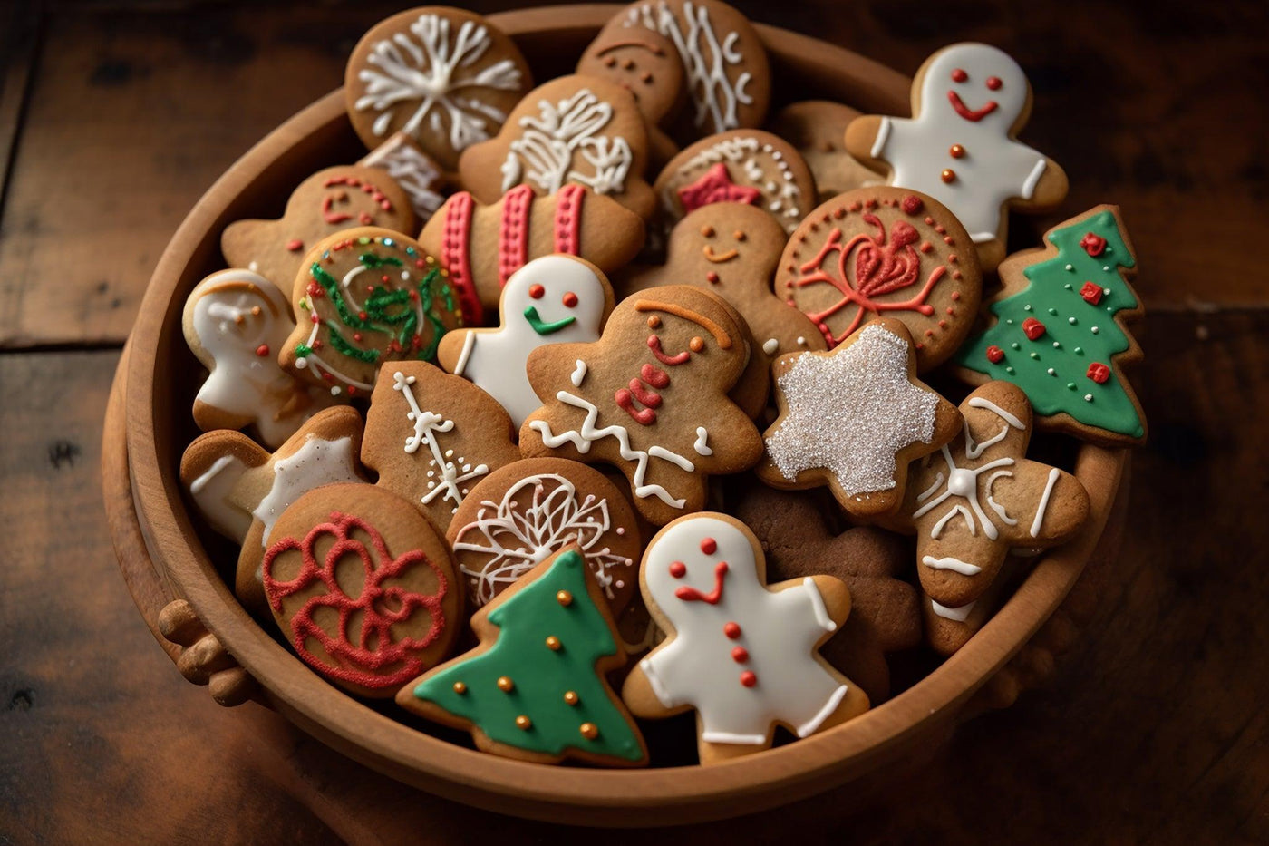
I need the length of the gingerbread cookie at pixel [986, 500]. Use millimetres.
Answer:
~90 mm
depth from camera for the gingerbread cookie at pixel [986, 500]
Use millimetres.
Answer:
~627 mm
How far into the scene is the christmas tree cookie at pixel [538, 675], counting from the camera (millimetres)?
Answer:
~599 mm
will need to grip the christmas tree cookie at pixel [538, 675], how wide is it
Use millimetres.
Answer:
~67 mm
What's the minimum gripper opening that fits around the gingerbread cookie at pixel [986, 500] (millimetres)?
Answer:
~59 mm
